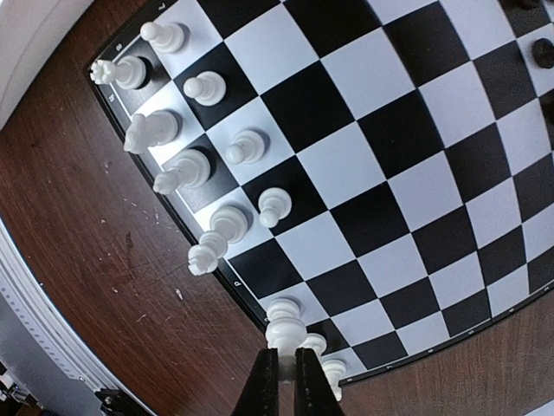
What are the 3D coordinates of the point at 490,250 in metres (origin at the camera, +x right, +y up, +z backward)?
(0.119, -0.025, -0.137)

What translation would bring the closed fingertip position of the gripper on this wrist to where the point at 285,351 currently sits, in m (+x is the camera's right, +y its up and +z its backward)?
(0.000, 0.004, -0.002)

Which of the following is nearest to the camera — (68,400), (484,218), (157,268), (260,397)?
(260,397)

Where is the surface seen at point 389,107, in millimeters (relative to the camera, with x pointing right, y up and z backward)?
(48, 44, -120)

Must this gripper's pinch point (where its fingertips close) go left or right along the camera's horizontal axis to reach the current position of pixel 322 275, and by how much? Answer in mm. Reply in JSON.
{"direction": "right", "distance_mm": 21}

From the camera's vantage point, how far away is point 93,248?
196mm

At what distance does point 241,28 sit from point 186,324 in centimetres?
20.6

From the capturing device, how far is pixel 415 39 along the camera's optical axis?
106 millimetres

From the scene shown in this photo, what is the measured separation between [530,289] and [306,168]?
0.173 m

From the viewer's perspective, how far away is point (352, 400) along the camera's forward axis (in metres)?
0.226

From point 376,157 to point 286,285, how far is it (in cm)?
8.5

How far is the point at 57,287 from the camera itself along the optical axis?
0.227 m

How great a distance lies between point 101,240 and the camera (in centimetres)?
19.2

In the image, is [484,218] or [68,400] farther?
[68,400]

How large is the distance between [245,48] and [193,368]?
0.257 meters

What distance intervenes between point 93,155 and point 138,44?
0.084 metres

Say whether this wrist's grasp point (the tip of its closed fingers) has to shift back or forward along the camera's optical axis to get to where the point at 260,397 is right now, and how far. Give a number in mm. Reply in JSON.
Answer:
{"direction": "back", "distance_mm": 28}

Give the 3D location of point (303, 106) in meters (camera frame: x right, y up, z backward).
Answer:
(0.010, 0.044, -0.125)

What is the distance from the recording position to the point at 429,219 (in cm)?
13.6

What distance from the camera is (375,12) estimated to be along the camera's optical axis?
10.5 centimetres

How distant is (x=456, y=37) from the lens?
10.2 cm

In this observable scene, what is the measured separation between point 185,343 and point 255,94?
0.665 feet

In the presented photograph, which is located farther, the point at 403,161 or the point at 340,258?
the point at 340,258

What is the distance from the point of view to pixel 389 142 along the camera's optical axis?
126 mm

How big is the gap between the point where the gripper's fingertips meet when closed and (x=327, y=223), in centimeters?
7.3

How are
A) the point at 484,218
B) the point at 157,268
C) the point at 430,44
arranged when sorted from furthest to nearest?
the point at 157,268 > the point at 484,218 > the point at 430,44

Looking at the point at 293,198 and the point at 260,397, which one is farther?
the point at 293,198
